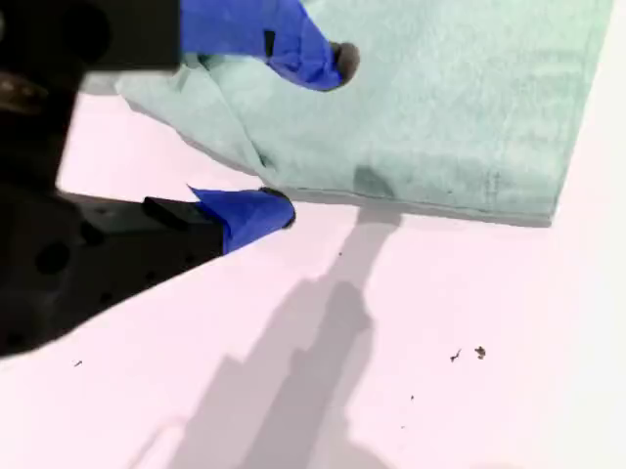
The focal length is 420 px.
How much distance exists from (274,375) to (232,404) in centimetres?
2.1

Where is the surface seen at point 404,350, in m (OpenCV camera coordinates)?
(0.022, 0.044, 0.136)

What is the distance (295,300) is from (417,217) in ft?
0.194

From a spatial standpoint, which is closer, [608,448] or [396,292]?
[608,448]

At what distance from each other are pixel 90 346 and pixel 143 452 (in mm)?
68

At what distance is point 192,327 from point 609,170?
0.168m

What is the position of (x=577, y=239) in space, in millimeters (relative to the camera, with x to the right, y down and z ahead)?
(70, 4, 124)

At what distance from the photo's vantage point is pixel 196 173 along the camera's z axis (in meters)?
0.226

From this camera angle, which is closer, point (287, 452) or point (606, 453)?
point (606, 453)

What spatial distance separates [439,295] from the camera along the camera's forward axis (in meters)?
0.138

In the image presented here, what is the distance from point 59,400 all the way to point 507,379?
7.94 inches

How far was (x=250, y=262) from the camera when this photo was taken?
186mm

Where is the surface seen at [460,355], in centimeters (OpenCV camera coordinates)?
(3.7, 4.3, 12.7)

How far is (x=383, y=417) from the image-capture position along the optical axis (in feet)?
0.428

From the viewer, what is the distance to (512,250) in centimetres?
13.2

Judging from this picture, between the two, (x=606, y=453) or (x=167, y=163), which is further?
(x=167, y=163)

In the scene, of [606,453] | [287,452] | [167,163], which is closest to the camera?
[606,453]

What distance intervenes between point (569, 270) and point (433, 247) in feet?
0.134

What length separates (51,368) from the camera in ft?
0.709

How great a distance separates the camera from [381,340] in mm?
141

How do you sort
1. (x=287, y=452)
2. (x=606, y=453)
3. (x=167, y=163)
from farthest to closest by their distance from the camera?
1. (x=167, y=163)
2. (x=287, y=452)
3. (x=606, y=453)

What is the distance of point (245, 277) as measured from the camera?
184mm

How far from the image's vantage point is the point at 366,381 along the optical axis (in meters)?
0.138
